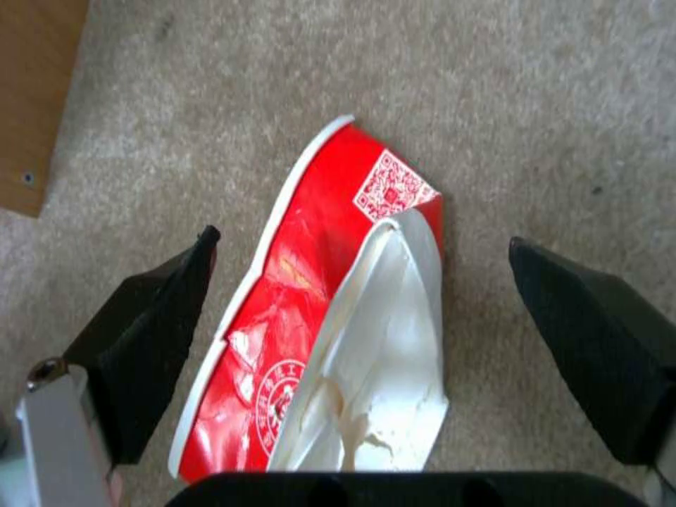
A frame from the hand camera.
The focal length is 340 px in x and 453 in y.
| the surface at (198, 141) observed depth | 23.4 cm. |
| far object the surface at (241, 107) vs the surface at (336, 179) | The surface at (241, 107). |
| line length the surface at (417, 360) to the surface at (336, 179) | 7.7 cm. |
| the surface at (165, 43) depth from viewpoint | 26.1 cm. |
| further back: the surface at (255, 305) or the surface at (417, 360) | The surface at (255, 305). |
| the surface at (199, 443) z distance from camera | 16.8 cm. |
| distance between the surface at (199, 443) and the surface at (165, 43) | 22.3 cm. |
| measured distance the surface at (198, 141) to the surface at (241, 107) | 3.6 cm. |
